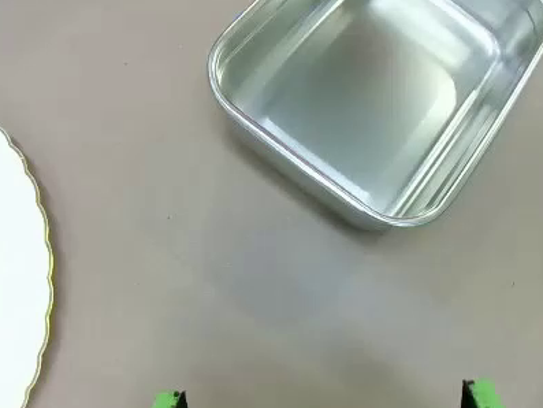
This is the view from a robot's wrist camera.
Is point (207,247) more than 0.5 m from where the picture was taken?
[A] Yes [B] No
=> [B]
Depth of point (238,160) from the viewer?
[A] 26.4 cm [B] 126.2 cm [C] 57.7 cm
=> [A]
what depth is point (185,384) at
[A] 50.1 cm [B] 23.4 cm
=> [B]
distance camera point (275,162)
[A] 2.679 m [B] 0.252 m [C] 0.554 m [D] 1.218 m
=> [B]
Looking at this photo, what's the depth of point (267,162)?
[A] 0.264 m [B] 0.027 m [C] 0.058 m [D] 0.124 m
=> [A]
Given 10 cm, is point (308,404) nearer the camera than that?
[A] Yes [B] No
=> [B]
